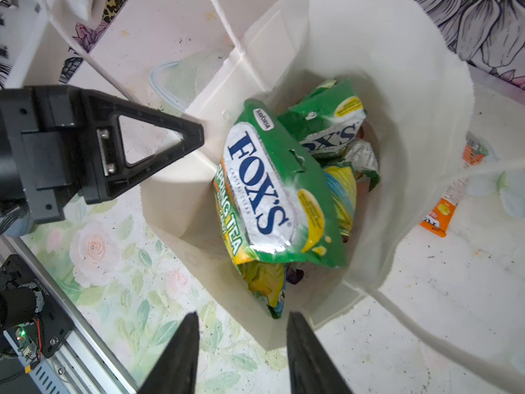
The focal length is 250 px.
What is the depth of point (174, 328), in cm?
42.2
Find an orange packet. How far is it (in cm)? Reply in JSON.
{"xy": [436, 222], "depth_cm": 35.6}
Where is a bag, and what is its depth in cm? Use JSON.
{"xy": [372, 39], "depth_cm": 18.6}
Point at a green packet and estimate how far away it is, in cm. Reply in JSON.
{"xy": [322, 122], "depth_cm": 20.1}
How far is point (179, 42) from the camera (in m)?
0.516
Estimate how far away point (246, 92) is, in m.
0.203
